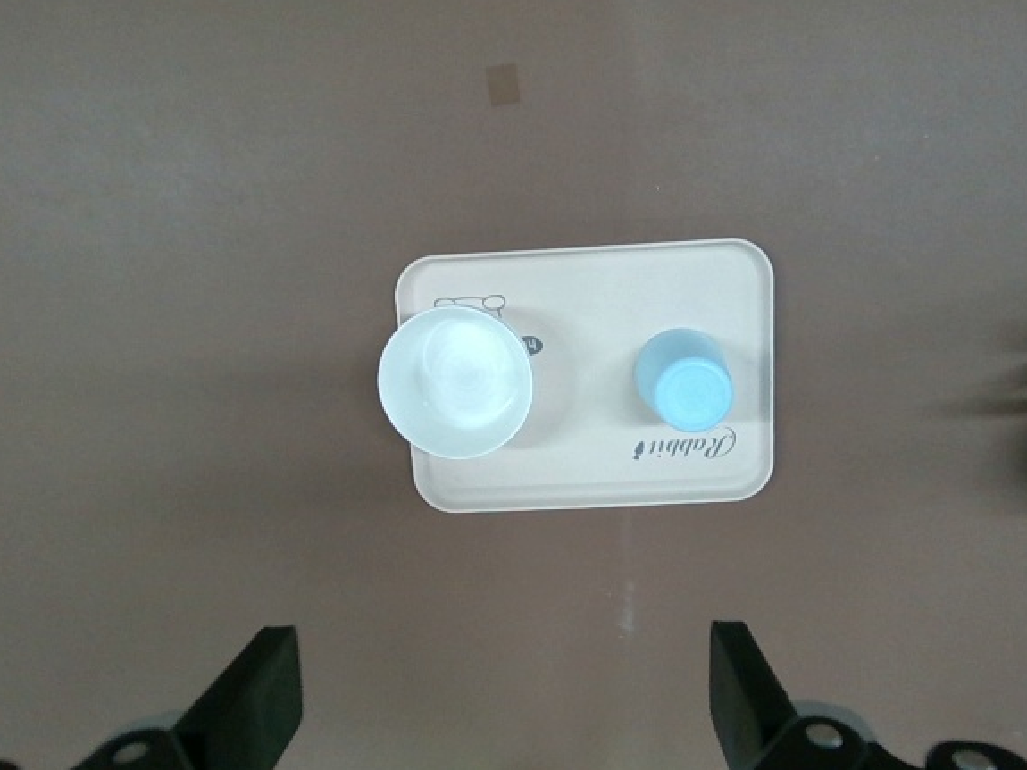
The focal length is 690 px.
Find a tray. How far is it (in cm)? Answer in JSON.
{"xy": [584, 308], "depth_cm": 56.9}
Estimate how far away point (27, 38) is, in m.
0.545
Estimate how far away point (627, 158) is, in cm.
54.5
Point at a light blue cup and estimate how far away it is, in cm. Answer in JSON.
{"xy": [683, 383], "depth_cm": 48.8}
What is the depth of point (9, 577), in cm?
63.8
